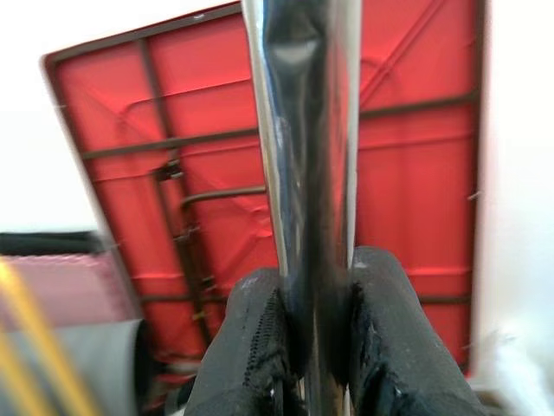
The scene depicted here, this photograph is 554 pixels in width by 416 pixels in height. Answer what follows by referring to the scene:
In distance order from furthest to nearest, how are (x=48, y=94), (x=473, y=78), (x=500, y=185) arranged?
(x=48, y=94), (x=500, y=185), (x=473, y=78)

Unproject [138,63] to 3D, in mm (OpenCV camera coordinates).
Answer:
(-292, -288, 737)

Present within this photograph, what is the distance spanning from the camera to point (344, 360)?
77 mm

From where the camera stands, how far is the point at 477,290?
0.817m

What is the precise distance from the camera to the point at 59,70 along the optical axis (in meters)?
0.791

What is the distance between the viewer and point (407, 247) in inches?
29.38

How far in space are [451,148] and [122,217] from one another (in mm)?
779

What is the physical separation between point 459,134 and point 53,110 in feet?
3.041

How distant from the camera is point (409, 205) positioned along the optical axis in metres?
0.709

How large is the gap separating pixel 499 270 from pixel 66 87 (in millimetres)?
1068

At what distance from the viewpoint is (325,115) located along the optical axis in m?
0.071

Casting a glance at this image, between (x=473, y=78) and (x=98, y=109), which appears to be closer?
(x=473, y=78)

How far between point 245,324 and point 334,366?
0.076 feet

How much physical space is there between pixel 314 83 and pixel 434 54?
2.074 ft

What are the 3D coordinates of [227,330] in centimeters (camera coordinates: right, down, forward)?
(-1.0, 2.6, 7.0)

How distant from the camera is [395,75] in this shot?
2.047ft

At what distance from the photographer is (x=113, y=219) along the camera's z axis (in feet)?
3.008

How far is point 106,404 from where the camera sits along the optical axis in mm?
887

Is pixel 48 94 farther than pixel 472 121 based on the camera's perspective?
Yes

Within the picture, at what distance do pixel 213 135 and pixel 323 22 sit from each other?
0.711 m

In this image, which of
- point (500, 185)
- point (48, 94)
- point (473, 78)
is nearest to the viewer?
point (473, 78)

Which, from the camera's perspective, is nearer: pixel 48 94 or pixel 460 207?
pixel 460 207

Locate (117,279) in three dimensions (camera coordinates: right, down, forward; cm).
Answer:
(-48.2, 23.5, 105.8)
